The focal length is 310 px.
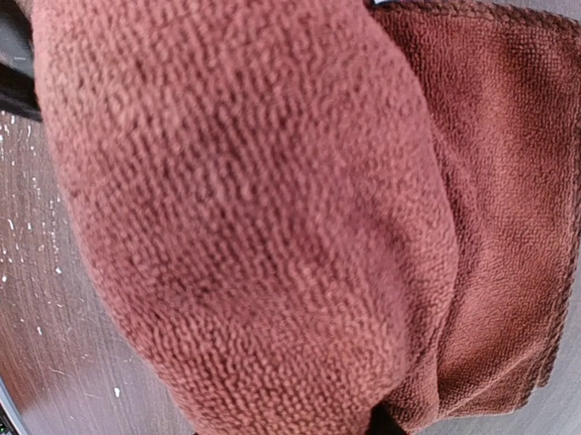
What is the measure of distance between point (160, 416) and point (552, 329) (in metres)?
0.187

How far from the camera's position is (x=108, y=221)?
42 mm

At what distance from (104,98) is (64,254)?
0.385 ft

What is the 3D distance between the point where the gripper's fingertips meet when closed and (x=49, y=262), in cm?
13.2

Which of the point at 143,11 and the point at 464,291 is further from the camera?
the point at 464,291

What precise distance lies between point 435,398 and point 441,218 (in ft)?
0.207

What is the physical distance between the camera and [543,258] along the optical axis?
2.87 inches

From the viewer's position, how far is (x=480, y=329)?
0.277 ft

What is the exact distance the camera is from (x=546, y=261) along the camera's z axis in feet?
0.239

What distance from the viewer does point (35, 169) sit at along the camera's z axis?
10.8cm

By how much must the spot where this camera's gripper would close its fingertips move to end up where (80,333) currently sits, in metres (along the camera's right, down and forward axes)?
(-0.115, 0.008, 0.035)

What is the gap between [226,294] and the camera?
48mm

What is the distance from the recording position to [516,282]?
0.078 meters

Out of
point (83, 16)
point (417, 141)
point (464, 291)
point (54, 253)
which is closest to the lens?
point (83, 16)

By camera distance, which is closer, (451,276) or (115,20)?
(115,20)

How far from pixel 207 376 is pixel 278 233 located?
0.029 meters

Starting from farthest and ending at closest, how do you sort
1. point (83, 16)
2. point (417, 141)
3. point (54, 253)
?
1. point (54, 253)
2. point (417, 141)
3. point (83, 16)

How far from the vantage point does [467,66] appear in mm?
64

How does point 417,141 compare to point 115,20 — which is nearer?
point 115,20

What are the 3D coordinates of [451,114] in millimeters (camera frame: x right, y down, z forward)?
(40, -26, 69)

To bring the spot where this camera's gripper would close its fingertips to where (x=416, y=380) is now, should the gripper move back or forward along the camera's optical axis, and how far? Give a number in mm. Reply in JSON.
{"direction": "back", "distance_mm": 18}

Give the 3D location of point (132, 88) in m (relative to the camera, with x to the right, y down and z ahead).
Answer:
(-0.024, -0.019, 0.038)

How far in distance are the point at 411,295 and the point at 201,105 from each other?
5.4cm

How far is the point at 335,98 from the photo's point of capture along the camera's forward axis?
0.047m

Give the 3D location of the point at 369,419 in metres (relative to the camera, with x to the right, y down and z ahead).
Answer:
(0.017, 0.047, 0.059)

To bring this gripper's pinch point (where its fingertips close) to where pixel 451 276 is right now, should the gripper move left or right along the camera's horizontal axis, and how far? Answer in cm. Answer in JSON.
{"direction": "right", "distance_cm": 3.6}
